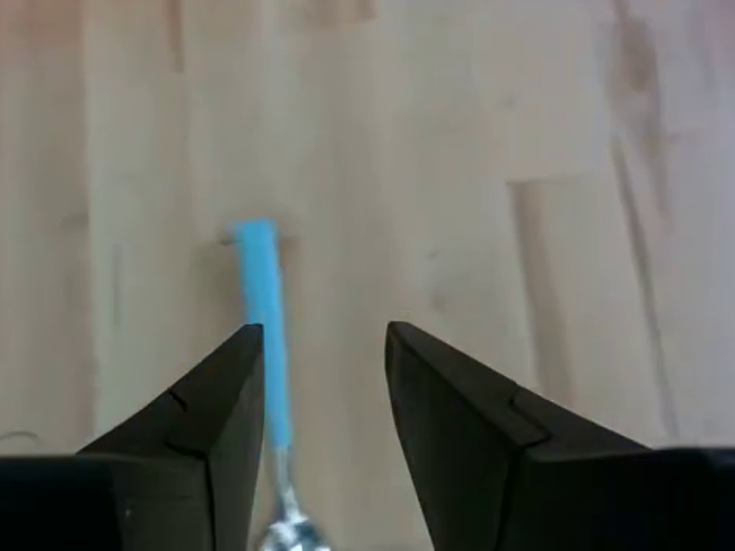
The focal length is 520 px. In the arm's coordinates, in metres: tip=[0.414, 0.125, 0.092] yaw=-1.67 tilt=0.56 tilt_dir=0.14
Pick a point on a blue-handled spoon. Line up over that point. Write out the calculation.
Blue-handled spoon: pixel (258, 292)
Where the gripper would land: (357, 357)
Offset right in the image ~ -0.041 m
Offset up in the image ~ 0.027 m
Image right, in the arm's axes = (cos(yaw), sin(yaw)) = (cos(-1.67), sin(-1.67)) = (-0.099, -0.995)
Image up, in the arm's axes = (-sin(yaw), cos(yaw)) = (0.995, -0.099)
Move = offset right * image right + offset up * image up = -0.041 * (-0.099, -0.995) + 0.027 * (0.995, -0.099) = (0.031, 0.038) m
Target = tip + move = (0.414, 0.125) + (0.031, 0.038) = (0.445, 0.163) m
Distance to move = sqrt(0.031**2 + 0.038**2) = 0.049 m
Lined up before moving (within 0.02 m)? 0.049 >= 0.02, so no
